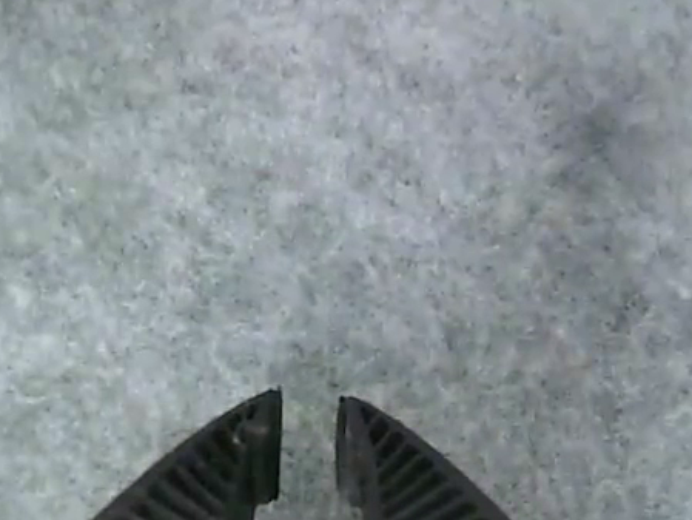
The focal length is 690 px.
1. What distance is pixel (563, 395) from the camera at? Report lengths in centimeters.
17.2 cm
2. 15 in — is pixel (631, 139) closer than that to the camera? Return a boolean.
True
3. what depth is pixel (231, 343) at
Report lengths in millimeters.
167 mm
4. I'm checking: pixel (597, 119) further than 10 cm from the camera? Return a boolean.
True
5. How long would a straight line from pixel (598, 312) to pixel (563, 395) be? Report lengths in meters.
0.023 m
